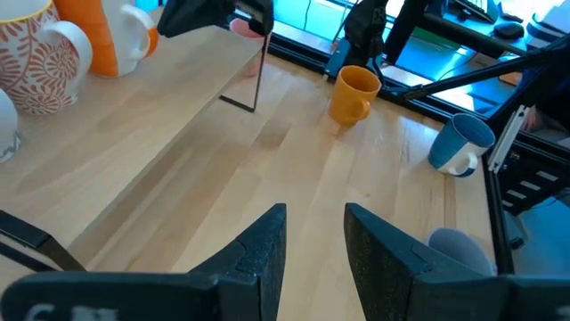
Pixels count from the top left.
Q1. Which sideways nudge to the bright orange mug at (349, 108) is the risky one with the handle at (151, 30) nearby, right or left from the camera's view?
A. right
B. left
A1. B

Q2. Suppose the picture is spun 180°: on which side of the white mug at (9, 115) does the handle land, right or left?
A. right
B. left
A2. B

Q3. Which sits closer to the frame's left border: the white mug at (9, 115) or the bright orange mug at (349, 108)?
A. the white mug
B. the bright orange mug
A3. A

